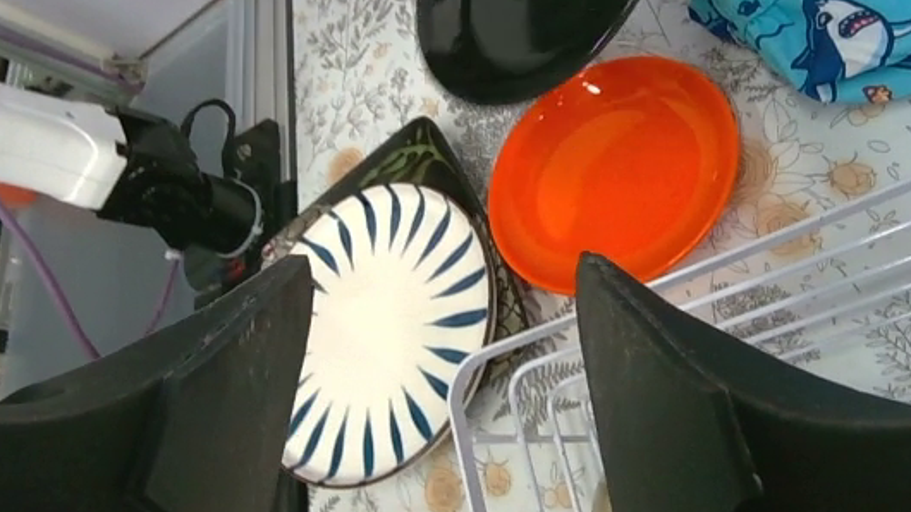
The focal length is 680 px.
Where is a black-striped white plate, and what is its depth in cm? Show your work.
Pixel: (401, 267)
Edge pixels: (385, 475), (395, 186)
Span in pixels = sqrt((395 - 385)^2 + (475 - 186)^2) = 289 px
True span: about 19.0 cm
Depth = focal length * true span / span in pixels = 680 * 19.0 / 289 = 44.7 cm
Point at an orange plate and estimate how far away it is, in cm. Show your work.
Pixel: (617, 169)
Edge pixels: (491, 195), (738, 151)
Span in pixels = sqrt((738 - 491)^2 + (195 - 151)^2) = 251 px
True span: about 14.6 cm
Depth = focal length * true span / span in pixels = 680 * 14.6 / 251 = 39.6 cm
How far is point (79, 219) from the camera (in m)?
0.81
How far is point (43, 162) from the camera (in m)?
0.44
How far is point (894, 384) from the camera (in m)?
0.30
